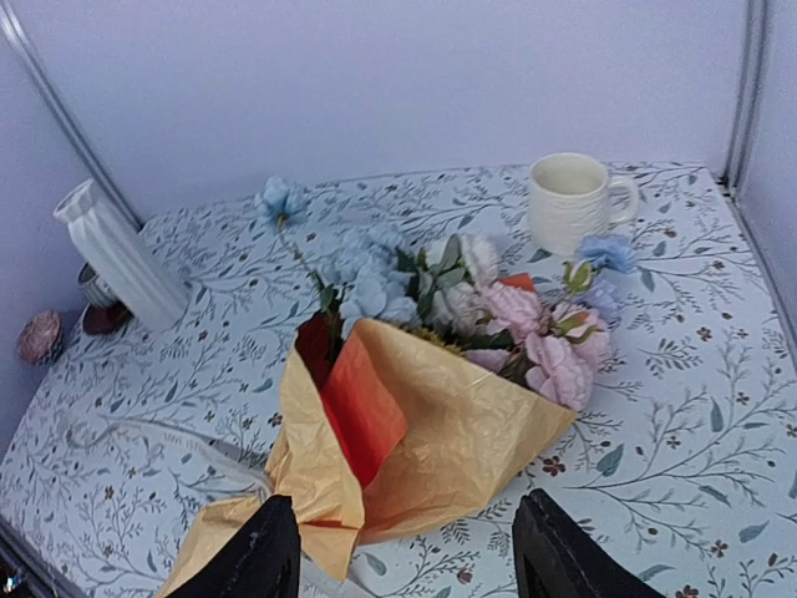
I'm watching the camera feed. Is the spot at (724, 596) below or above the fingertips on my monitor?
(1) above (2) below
2
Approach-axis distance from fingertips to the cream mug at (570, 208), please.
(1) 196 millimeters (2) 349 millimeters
2
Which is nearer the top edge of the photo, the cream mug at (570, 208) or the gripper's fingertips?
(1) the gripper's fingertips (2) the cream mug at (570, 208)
2
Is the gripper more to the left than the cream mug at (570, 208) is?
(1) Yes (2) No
1
